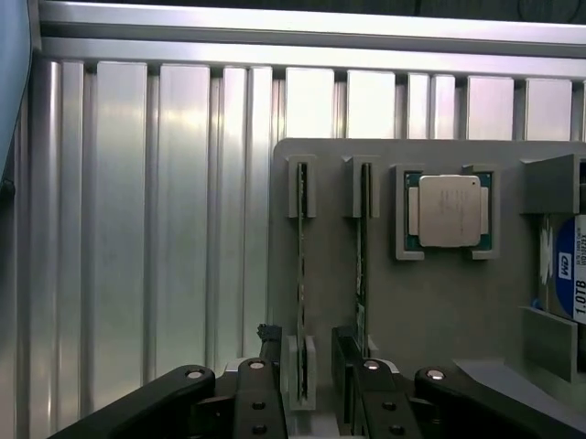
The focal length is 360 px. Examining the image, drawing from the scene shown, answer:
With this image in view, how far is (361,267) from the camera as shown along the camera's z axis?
212mm

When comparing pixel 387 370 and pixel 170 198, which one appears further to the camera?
pixel 170 198

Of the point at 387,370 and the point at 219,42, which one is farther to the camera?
the point at 219,42

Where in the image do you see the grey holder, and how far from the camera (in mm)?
(430,311), 228 mm

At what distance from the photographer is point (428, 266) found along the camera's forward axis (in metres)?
0.228

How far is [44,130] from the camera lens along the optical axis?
0.225m

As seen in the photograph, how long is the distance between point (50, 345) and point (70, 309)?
26 millimetres

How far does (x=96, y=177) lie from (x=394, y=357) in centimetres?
22.0

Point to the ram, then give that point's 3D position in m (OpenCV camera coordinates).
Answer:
[300,261], at (0.005, 0.021, 0.206)

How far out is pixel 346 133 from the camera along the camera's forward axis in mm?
233

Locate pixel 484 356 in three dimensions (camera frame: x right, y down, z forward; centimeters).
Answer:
(12.5, 8.6, 23.1)

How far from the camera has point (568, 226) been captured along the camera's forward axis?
7.98 inches

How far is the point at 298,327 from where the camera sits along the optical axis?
8.29 inches

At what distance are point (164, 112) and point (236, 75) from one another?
52 mm

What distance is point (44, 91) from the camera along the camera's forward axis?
22.4cm

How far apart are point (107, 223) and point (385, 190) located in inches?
6.96

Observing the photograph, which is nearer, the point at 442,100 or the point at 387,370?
the point at 387,370

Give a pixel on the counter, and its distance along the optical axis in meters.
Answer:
(183, 229), 0.230 meters

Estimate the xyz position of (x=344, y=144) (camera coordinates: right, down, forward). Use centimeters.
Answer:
(3.3, -5.0, 22.7)

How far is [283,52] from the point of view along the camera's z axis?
0.231 metres
